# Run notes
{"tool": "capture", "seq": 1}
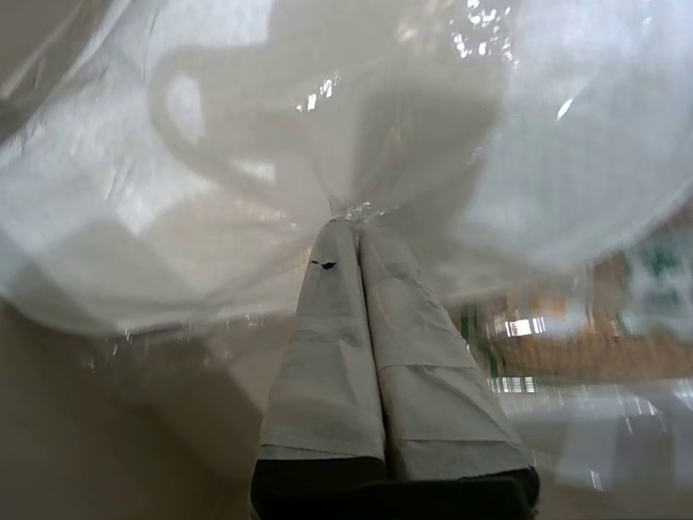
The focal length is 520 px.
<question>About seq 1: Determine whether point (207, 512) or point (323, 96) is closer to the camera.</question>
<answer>Point (323, 96).</answer>
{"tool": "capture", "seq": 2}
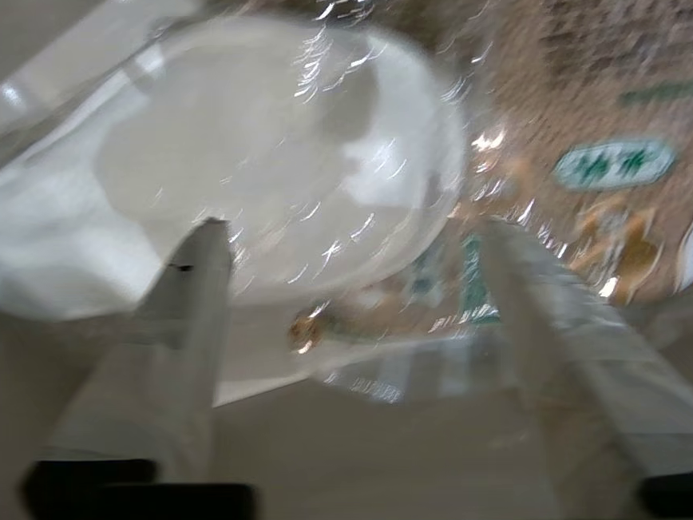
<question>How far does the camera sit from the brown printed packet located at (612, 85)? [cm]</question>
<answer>18.3 cm.</answer>
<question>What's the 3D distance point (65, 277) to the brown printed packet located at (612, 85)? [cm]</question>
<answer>30.8 cm.</answer>
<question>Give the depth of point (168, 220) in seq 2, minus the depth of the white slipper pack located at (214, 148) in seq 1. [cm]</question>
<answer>9.5 cm.</answer>
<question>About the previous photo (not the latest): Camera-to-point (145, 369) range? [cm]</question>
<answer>27.4 cm.</answer>
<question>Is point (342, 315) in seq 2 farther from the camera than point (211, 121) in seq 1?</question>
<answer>Yes.</answer>
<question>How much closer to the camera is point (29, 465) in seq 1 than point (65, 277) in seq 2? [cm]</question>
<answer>9.8 cm.</answer>
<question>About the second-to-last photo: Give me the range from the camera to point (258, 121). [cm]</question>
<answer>18.7 cm.</answer>
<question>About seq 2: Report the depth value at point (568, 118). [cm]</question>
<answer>19.0 cm.</answer>
